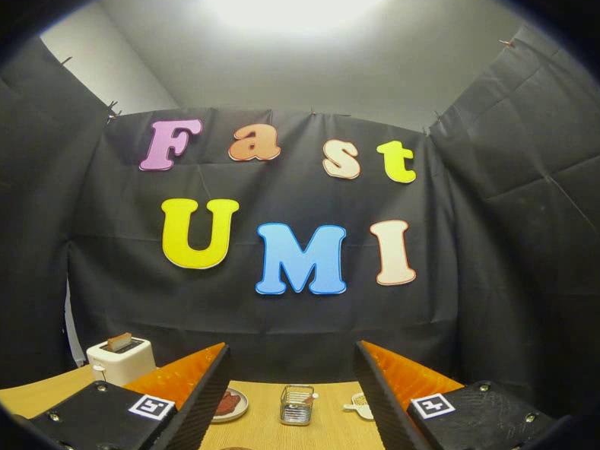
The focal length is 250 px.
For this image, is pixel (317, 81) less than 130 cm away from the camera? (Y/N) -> N
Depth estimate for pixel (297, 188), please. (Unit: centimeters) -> Around 94.5 cm.
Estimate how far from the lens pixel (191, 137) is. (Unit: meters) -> Close to 1.018 m.
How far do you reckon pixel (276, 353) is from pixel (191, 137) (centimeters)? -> roughly 109.9 cm
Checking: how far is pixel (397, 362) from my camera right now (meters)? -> It's roughly 0.111 m from the lens.
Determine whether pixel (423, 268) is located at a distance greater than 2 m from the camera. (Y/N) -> N
